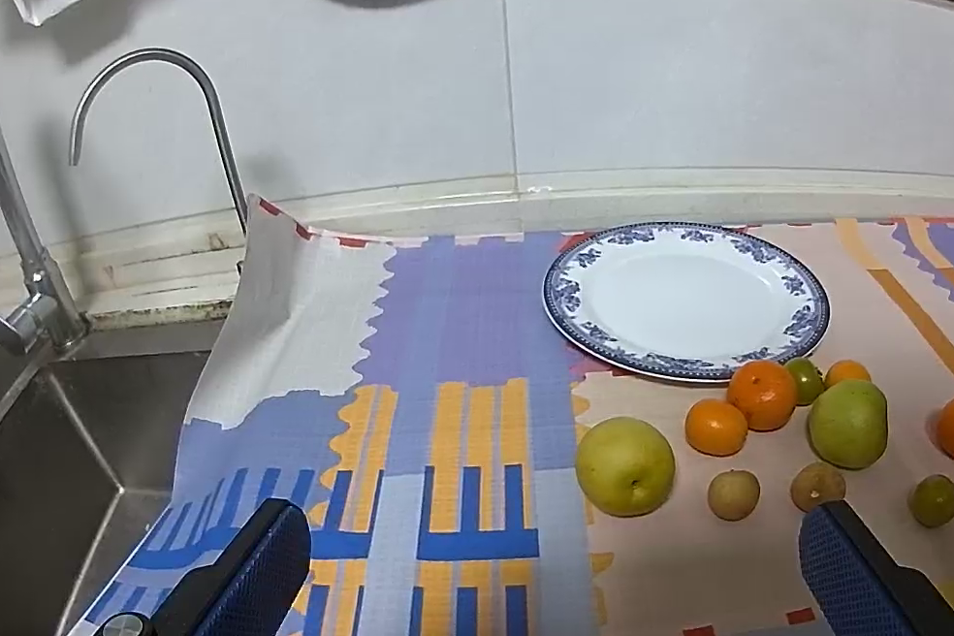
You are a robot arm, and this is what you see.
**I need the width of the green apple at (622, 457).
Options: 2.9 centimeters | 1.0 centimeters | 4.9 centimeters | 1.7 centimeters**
4.9 centimeters

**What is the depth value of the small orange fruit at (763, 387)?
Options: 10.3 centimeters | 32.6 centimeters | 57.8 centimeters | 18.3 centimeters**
32.6 centimeters

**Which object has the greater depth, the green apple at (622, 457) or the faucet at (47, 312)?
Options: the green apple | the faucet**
the faucet

